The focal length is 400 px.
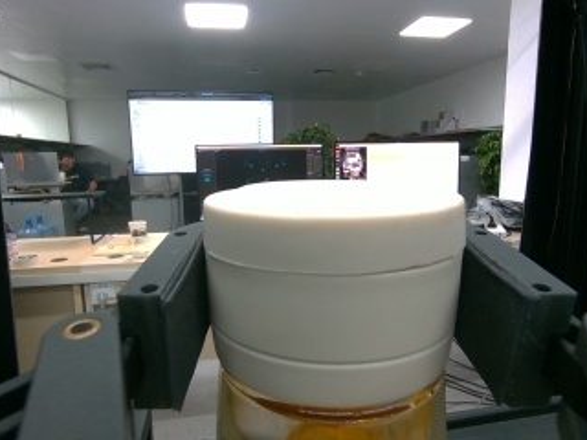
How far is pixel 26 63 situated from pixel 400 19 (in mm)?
4509

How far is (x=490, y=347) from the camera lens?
2.98 inches

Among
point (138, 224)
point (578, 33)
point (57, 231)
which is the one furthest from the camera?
point (57, 231)

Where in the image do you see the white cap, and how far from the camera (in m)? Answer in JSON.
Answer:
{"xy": [332, 283], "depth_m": 0.062}

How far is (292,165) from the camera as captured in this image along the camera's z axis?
1.71 m

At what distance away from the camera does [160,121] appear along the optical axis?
3905mm

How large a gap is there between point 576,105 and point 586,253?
1.315ft

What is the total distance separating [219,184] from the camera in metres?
1.67

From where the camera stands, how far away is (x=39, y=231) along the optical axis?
11.691ft

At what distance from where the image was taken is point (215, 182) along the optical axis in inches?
65.74

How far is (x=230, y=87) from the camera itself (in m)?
5.59

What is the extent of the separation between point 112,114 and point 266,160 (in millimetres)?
4760

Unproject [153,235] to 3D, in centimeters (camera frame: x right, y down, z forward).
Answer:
(-64.2, 7.2, 182.5)

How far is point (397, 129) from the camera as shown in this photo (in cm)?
610.3

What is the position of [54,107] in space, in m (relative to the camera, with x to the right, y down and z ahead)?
(-3.314, -1.562, 5.499)

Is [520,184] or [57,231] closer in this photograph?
[520,184]

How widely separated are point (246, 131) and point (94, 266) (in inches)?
140.18

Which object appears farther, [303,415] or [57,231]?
[57,231]
